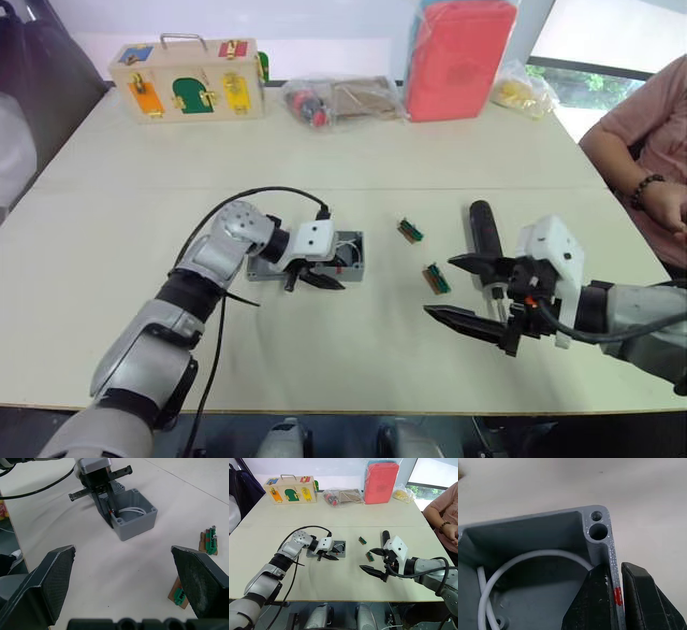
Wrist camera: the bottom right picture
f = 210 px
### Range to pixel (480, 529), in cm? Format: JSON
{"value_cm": 9.6}

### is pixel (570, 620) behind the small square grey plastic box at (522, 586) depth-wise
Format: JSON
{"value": false}

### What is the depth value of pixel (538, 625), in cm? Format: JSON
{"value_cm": 10.6}

